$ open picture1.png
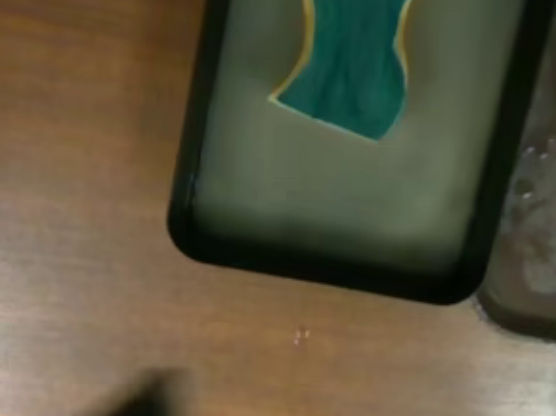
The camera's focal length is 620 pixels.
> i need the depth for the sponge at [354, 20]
334 mm.
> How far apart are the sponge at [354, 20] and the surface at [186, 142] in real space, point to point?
120 mm.
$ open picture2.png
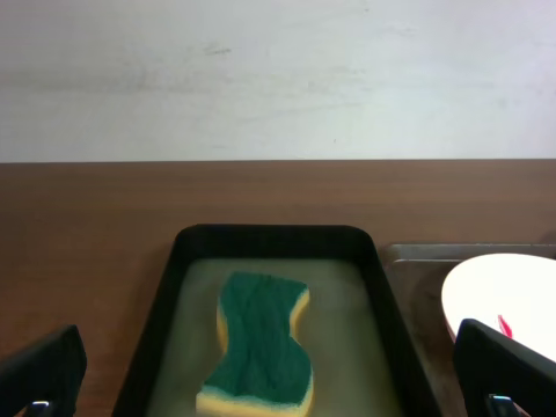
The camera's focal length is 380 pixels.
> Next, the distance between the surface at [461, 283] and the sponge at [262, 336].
195 mm.
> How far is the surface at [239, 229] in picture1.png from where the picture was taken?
394 mm.
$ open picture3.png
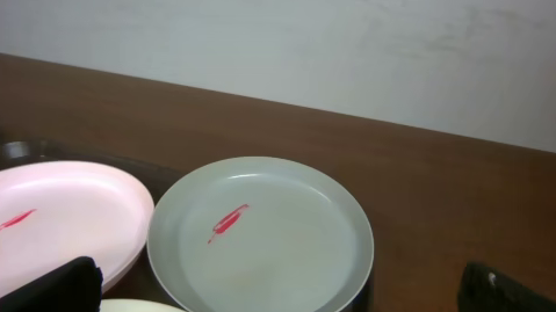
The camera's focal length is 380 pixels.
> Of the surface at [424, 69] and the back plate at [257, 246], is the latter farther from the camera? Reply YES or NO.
NO.
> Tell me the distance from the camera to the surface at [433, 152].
545 mm.
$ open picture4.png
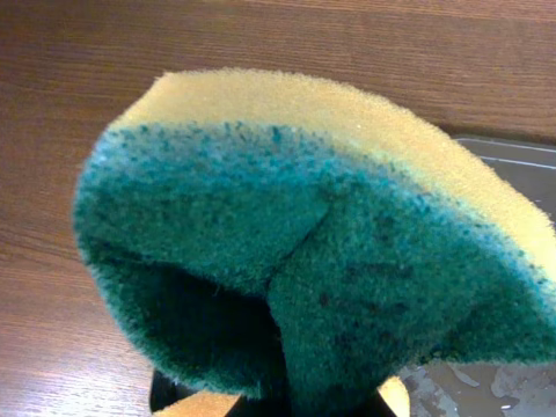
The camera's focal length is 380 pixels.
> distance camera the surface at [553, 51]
322 mm.
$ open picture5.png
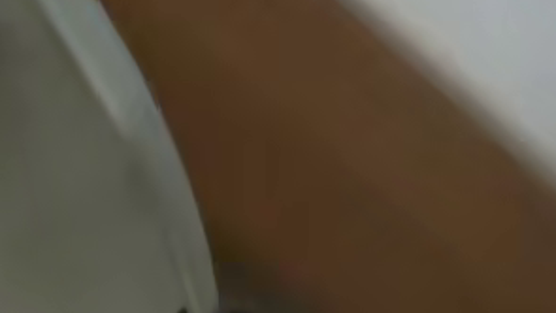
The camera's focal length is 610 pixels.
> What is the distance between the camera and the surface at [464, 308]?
446 mm.
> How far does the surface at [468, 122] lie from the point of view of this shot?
532 mm.
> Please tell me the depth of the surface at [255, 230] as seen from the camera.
362 mm.
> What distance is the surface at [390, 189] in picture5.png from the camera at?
445 mm.
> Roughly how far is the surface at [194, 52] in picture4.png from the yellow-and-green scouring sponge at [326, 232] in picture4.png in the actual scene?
366 mm.
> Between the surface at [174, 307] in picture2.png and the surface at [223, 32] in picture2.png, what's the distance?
395 mm.
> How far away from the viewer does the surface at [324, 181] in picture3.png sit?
385 mm.
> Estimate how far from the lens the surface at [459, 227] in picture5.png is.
475 mm.
